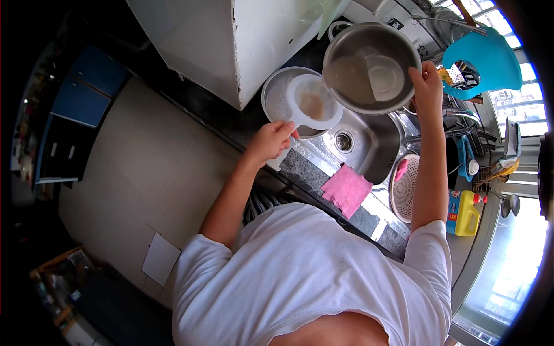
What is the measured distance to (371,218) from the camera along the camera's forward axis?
22.78 inches

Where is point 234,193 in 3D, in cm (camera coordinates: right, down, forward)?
(-8.7, 3.2, 31.7)

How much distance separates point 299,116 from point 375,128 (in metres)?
0.582

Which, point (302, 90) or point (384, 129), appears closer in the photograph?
point (302, 90)

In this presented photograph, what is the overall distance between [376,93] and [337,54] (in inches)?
4.99

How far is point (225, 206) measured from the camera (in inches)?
12.26

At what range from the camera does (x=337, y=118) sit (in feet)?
1.278

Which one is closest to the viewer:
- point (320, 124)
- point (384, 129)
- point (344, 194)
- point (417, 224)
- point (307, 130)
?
point (417, 224)

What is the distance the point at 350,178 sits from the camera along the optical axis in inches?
21.66

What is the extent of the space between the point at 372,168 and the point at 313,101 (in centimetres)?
50.8

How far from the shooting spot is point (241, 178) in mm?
317

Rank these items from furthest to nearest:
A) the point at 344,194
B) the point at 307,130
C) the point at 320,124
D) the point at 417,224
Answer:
the point at 344,194 > the point at 307,130 > the point at 320,124 > the point at 417,224

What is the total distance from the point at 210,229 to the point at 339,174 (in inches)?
16.12

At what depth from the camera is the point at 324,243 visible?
0.864ft

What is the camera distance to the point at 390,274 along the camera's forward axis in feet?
0.592

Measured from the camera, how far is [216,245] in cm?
29.9

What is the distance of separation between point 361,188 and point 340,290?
1.485 ft

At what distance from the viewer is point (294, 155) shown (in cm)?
51.8

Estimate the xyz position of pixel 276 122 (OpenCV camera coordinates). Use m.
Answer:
(-0.011, -0.107, 0.345)

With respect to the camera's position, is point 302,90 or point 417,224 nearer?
point 417,224

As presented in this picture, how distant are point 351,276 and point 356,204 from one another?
41.4 centimetres

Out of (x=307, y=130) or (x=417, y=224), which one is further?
(x=307, y=130)

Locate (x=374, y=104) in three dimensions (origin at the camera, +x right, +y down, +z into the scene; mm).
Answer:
(212, -164, 344)
